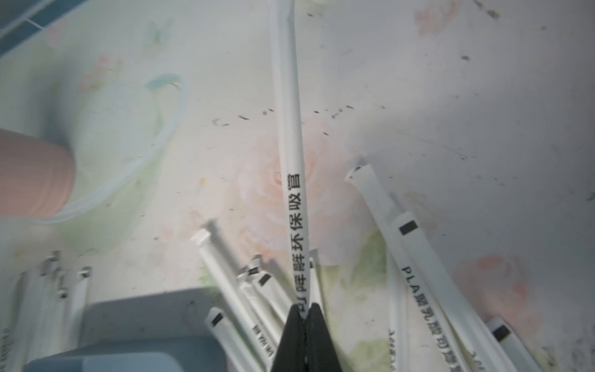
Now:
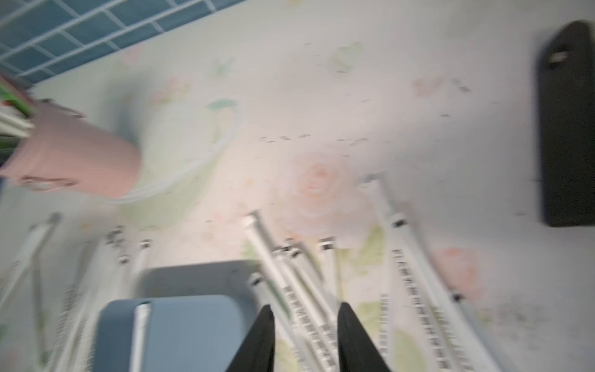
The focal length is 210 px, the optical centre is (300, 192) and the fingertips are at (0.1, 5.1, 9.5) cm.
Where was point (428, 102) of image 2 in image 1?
[437, 42]
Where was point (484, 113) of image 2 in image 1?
[522, 49]
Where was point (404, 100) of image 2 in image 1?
[403, 45]
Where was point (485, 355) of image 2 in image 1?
out of view
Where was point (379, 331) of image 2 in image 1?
out of view
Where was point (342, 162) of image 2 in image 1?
[321, 143]
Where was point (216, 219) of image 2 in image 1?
[165, 235]
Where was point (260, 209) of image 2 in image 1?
[218, 218]
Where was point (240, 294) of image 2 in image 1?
[200, 335]
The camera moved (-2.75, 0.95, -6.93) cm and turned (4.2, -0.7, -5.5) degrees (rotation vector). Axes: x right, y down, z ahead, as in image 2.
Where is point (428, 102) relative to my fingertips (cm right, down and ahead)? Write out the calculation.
Match in image 1: (437, 42)
Lens distortion: small
With the camera's turn undone = (437, 42) rotated by (-4.2, 0.7, 5.5) degrees = (447, 76)
Disparity in y = 76 - 102 = -26 px
Pixels from centre = 76 - 192 = -116 px
Depth = (focal length * move down - pixels from centre * move ahead) / disparity = (210 * 0.95 - (-116) * (-6.93)) / (-26) = (199.5 - 803.88) / (-26) = -604.38 / (-26) = 23.2 cm
Right of the camera ≈ 14.2 cm
Down from the camera ≈ -9.3 cm
From the fingertips = (right, down, depth) - fingertips = (14.2, -9.3, 23.2) - (0.1, 5.1, 9.5) = (14.1, -14.4, 13.7) cm
Would the fingertips close on that exact spot? no
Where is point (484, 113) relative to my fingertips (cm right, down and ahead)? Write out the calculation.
Match in image 1: (522, 49)
Lens distortion: small
With the camera's turn undone = (522, 49) rotated by (-4.2, 0.7, 5.5) degrees = (530, 90)
Disparity in x = 530 - 484 = 46 px
Pixels from centre = 530 - 300 = 230 px
Depth = (focal length * move right - pixels from centre * move ahead) / disparity = (210 * (-2.75) - 230 * (-6.93)) / 46 = (-577.5 - (-1593.9)) / 46 = 1016.4 / 46 = 22.1 cm
Right of the camera ≈ 19.5 cm
Down from the camera ≈ -7.8 cm
From the fingertips = (right, down, depth) - fingertips = (19.5, -7.8, 22.1) - (0.1, 5.1, 9.5) = (19.4, -12.9, 12.6) cm
Would the fingertips close on that exact spot? no
